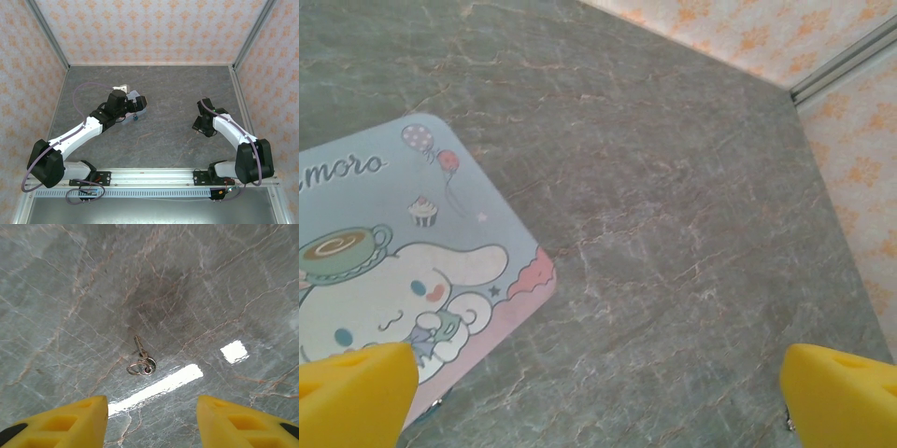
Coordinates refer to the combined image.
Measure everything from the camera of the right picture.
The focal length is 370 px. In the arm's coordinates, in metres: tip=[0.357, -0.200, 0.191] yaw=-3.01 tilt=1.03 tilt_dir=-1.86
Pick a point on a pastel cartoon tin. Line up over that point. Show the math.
Pastel cartoon tin: at (383, 270)
Going straight down, the gripper lands at: (446, 385)
Gap right in the image ≈ -0.050 m
Gap up in the image ≈ 0.046 m
Image right, in the arm's axes = (cos(yaw), sin(yaw)) = (cos(-3.01), sin(-3.01)) = (-0.991, -0.131)
Image up, in the arm's axes = (-sin(yaw), cos(yaw)) = (0.131, -0.991)
Move = gap right * image right + gap up * image up = -0.050 * (-0.991, -0.131) + 0.046 * (0.131, -0.991) = (0.056, -0.039) m
New position = tip + move = (0.357, -0.200) + (0.056, -0.039) = (0.413, -0.239) m
Distance to move = sqrt(0.056^2 + (-0.039)^2) = 0.068 m
Lined up to begin with (within 0.02 m)? 0.068 >= 0.02, so no
